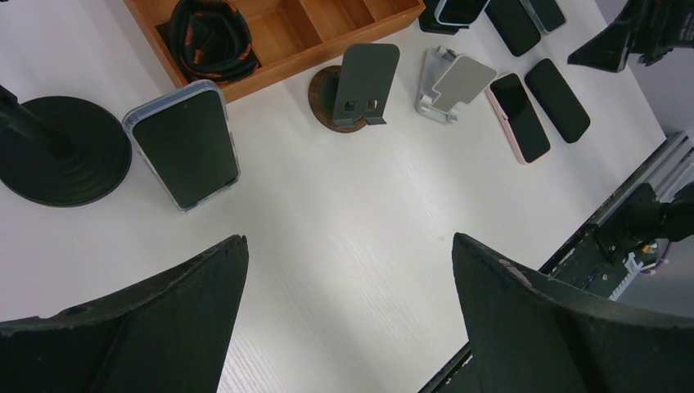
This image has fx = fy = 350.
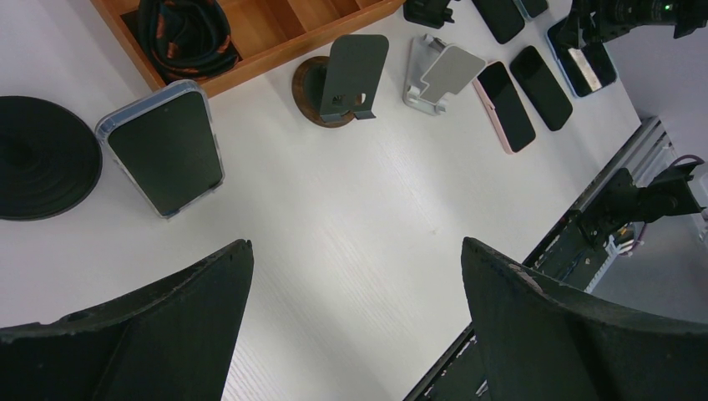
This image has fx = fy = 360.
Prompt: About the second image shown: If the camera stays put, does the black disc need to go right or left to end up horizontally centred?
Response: right

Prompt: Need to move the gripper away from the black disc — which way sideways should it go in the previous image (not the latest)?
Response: right

